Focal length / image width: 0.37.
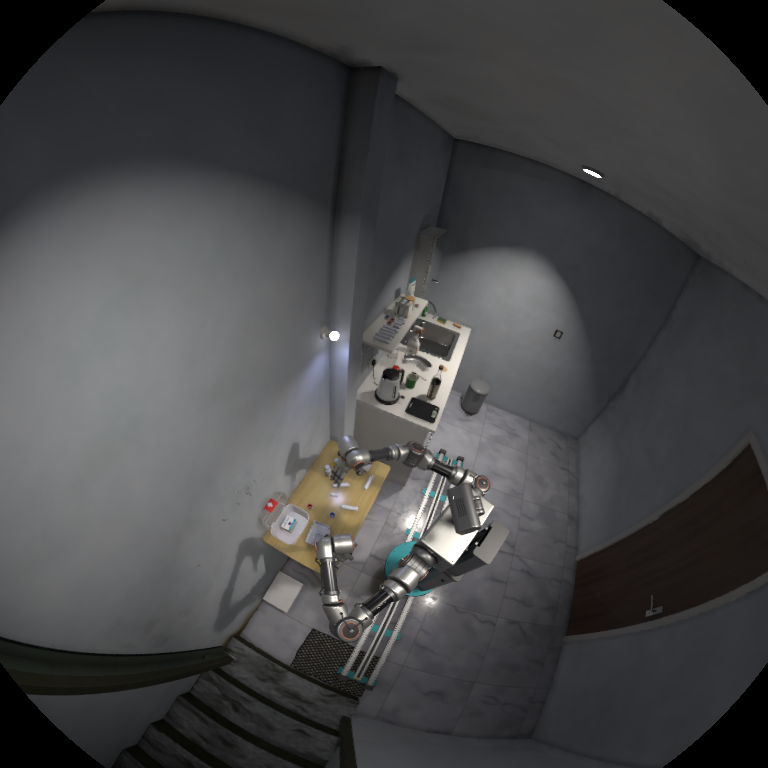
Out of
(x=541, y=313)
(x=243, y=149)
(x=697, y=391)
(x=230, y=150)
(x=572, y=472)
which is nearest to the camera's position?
(x=230, y=150)

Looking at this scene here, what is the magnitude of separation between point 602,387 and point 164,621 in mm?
3999

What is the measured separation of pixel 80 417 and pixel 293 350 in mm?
786

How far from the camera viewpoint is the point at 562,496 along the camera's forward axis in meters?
2.551

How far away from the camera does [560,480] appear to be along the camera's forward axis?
2.702 m

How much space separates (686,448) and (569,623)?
1790mm

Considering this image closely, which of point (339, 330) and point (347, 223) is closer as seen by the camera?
point (347, 223)

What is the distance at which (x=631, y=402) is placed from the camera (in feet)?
7.185

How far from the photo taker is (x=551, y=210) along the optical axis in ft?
6.063

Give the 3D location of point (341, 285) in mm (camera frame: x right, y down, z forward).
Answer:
(-171, -396, 1096)

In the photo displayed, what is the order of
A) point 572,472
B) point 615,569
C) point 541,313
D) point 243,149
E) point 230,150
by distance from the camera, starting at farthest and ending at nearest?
point 572,472 > point 541,313 > point 615,569 > point 243,149 > point 230,150

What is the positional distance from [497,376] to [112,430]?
10.929ft

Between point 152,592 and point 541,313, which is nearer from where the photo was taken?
point 152,592

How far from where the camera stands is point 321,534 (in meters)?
1.369

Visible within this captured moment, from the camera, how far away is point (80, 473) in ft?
1.070

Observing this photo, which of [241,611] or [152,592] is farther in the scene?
[241,611]

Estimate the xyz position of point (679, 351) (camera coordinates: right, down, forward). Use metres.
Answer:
(2.632, -0.289, 1.555)

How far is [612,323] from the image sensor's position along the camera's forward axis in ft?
7.083

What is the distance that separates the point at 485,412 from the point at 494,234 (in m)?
2.048

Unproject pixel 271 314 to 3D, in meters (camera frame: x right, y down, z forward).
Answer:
(-0.354, -0.219, 0.834)

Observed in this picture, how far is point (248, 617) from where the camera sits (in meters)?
1.425

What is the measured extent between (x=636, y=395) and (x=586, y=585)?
1.923 meters

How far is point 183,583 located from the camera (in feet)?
2.348
